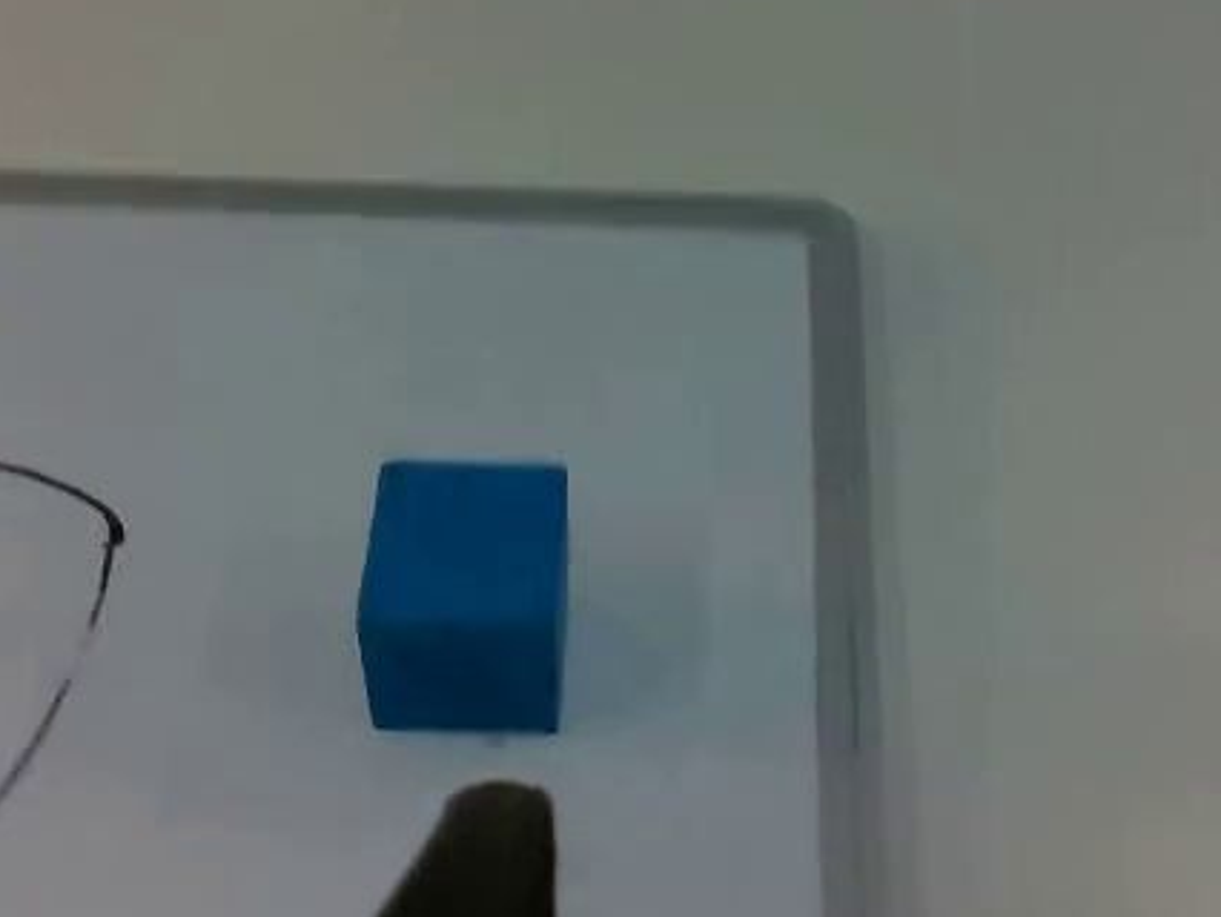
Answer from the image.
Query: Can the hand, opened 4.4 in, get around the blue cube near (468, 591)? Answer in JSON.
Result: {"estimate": true}
